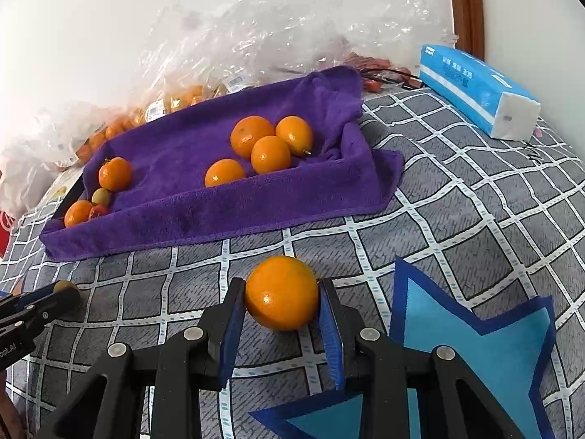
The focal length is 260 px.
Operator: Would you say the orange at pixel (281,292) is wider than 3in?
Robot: No
